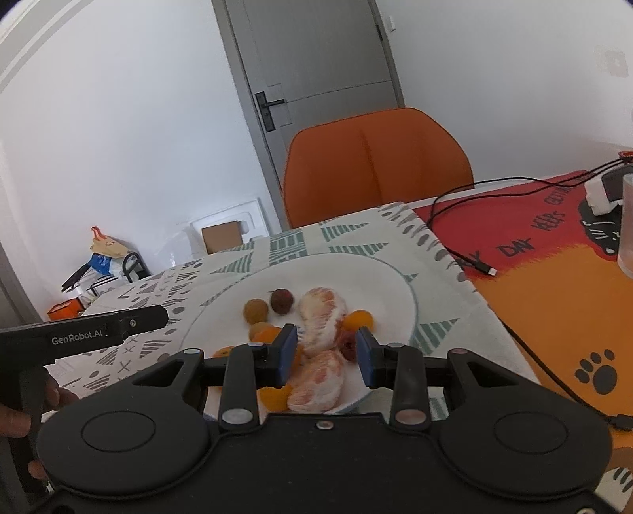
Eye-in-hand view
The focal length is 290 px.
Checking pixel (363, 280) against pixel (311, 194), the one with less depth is pixel (363, 280).
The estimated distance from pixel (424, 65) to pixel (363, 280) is 50.4 inches.
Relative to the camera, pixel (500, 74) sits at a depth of 25.3 inches.
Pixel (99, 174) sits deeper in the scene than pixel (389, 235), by 41.4 inches.
